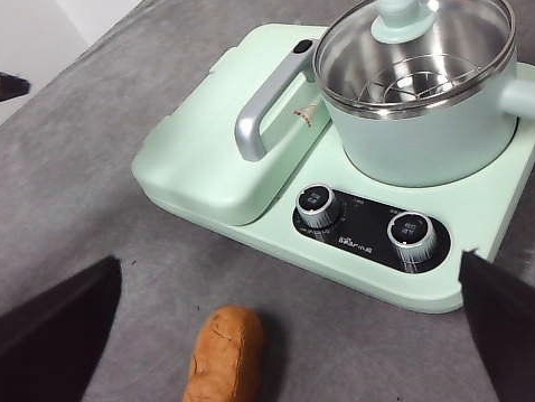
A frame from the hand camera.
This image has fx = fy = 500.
- What lateral and vertical jog brings the TCP onto the line toward the potato at [224, 362]? Answer in inches. Just the number. Positive means right and up.
= [-1.9, -8.3]
- From the jaws, how far left or right is the steamer at [426, 134]? Answer in inches. Just the number. Count right as positive.
= 3.9
- Give the along-axis distance from the fingertip plane to the potato at [224, 362]. Answer in inches. Just the number.
= 7.4
